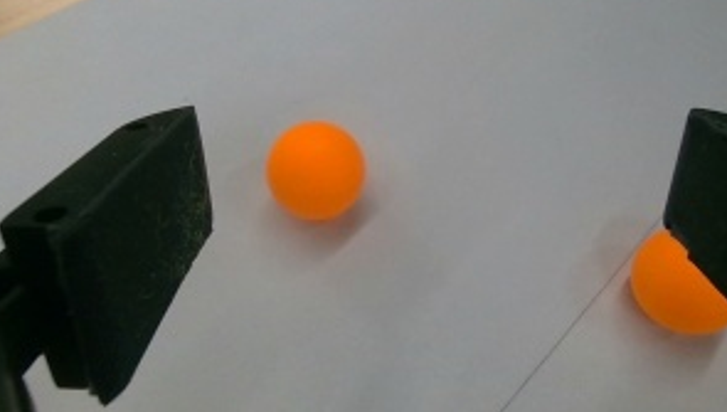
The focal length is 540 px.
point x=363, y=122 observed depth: 256 millimetres
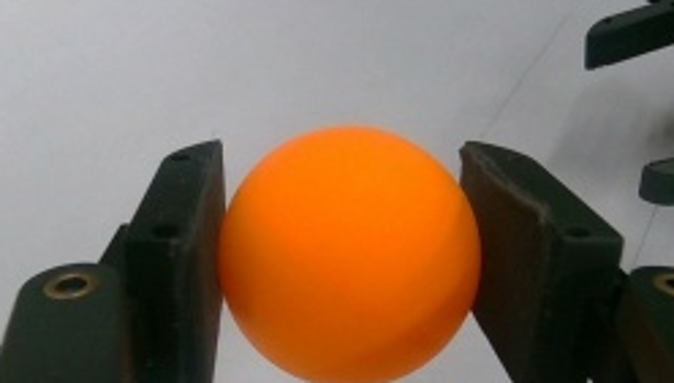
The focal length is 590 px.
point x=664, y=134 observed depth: 350 millimetres
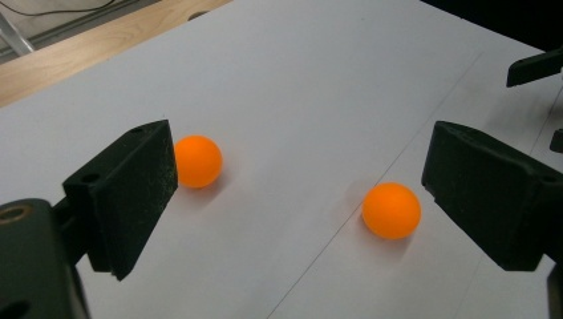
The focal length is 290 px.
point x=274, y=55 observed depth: 334 millimetres
